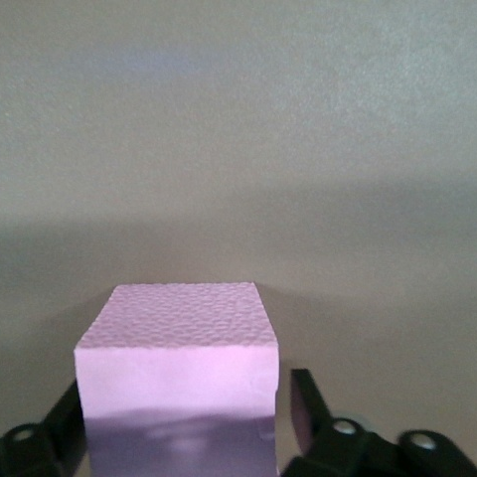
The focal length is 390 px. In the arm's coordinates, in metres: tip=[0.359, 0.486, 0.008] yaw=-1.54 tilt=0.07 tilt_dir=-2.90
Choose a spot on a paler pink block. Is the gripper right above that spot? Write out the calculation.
Paler pink block: pixel (179, 383)
Spot straight below the gripper: (196, 380)
Error right in the image ≈ -0.002 m
Error up in the image ≈ 0.030 m
Image right, in the arm's axes = (cos(yaw), sin(yaw)) = (cos(-1.54), sin(-1.54)) = (0.031, -1.000)
Image up, in the arm's axes = (-sin(yaw), cos(yaw)) = (1.000, 0.031)
Move = error right · image right + error up · image up = -0.002 · (0.031, -1.000) + 0.030 · (1.000, 0.031) = (0.030, 0.003) m
Target = tip + move = (0.359, 0.486) + (0.030, 0.003) = (0.389, 0.489) m
Length of the move = √(0.030² + 0.003²) = 0.030 m
Lined up (within 0.02 m)? 0.030 ≥ 0.02, so no
